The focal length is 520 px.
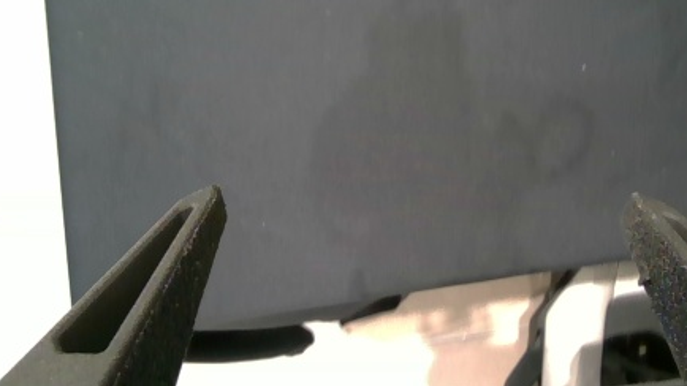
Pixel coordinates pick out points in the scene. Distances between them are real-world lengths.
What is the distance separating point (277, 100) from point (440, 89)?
0.105 m

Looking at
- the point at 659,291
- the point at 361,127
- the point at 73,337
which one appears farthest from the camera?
the point at 361,127

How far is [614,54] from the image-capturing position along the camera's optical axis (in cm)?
29.9

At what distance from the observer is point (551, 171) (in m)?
0.297

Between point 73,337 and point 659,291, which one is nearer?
point 73,337

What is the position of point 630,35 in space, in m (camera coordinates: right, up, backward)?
(0.172, 0.094, -0.298)

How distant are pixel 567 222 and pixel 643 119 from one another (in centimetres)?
7.5

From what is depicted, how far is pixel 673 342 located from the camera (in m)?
0.098

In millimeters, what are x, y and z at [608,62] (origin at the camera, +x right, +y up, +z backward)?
(159, 78, -299)

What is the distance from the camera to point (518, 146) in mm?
303

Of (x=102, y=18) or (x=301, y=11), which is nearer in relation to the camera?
(x=301, y=11)

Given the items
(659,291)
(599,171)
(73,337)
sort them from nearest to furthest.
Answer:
(73,337) < (659,291) < (599,171)

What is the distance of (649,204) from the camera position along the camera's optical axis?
11.1 centimetres

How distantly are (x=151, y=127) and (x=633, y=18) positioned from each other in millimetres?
313

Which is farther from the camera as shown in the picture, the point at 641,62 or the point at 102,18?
the point at 102,18

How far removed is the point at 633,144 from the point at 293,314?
0.229 m

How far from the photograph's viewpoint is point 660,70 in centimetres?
29.2

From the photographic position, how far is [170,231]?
0.106 metres

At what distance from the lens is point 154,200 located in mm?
348

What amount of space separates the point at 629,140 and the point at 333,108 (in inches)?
7.07

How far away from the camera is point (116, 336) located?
80 mm

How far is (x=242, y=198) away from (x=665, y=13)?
28.1 cm

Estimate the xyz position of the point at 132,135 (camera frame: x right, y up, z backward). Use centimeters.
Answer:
(-14.1, 3.8, -35.9)
